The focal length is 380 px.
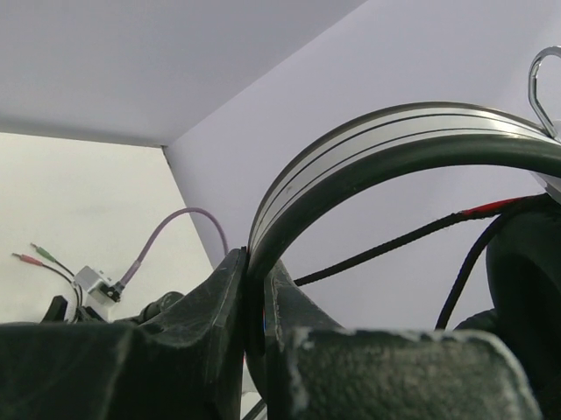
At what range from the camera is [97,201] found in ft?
2.53

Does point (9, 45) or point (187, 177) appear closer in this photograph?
point (9, 45)

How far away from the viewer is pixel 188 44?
0.71 meters

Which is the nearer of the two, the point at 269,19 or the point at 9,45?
the point at 9,45

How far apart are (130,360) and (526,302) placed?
182 millimetres

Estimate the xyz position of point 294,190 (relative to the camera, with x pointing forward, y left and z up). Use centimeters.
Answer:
(10.8, -0.4, 0.6)

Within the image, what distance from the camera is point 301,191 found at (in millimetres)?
104

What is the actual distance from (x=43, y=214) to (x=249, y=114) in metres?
0.53

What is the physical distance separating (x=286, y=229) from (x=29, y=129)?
79.5 centimetres

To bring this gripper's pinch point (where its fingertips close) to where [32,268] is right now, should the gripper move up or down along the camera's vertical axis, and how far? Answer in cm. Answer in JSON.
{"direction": "down", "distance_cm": 7.7}

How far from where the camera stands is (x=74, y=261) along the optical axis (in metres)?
0.67

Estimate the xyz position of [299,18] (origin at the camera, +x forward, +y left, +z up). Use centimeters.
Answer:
(78.8, -3.8, 39.6)

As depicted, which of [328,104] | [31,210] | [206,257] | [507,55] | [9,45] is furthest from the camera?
[206,257]

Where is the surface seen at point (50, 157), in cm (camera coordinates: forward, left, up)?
(72.6, 44.9, 10.4)

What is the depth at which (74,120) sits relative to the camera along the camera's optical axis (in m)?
0.77

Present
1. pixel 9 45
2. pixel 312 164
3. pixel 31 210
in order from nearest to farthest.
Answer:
pixel 312 164 < pixel 9 45 < pixel 31 210

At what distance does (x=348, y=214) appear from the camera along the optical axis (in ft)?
2.88

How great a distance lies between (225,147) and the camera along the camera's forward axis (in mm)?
1005

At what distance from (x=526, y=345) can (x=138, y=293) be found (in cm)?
71.4

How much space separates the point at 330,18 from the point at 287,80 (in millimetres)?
165

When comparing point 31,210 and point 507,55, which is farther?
point 507,55

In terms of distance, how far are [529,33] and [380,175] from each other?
2.718 feet

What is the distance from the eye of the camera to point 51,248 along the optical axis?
0.65 meters

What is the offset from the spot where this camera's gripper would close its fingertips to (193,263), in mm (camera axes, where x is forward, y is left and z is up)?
(781, 207, -114)

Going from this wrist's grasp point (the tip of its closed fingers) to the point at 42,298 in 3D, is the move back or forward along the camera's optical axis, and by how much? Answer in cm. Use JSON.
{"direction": "forward", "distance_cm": 44.6}

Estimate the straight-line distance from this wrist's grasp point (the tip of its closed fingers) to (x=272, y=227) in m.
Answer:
0.04

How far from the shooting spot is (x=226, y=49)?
774 mm
